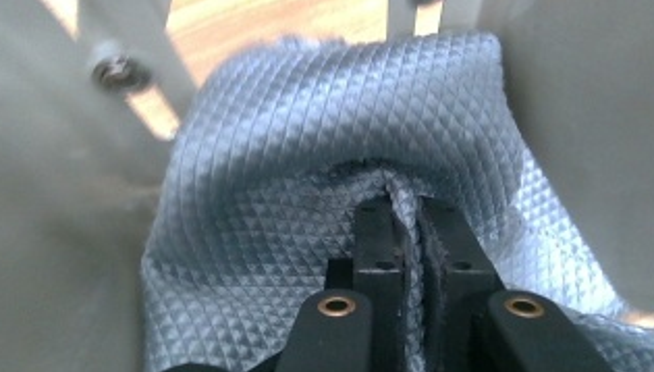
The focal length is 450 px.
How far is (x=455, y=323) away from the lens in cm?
7.5

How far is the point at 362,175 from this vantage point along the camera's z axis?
109 mm

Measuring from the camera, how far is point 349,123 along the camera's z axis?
99mm

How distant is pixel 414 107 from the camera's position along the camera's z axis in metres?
0.10

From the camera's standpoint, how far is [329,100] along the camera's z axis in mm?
100

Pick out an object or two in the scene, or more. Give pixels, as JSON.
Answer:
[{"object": "quilted grey cloth", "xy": [335, 156]}]
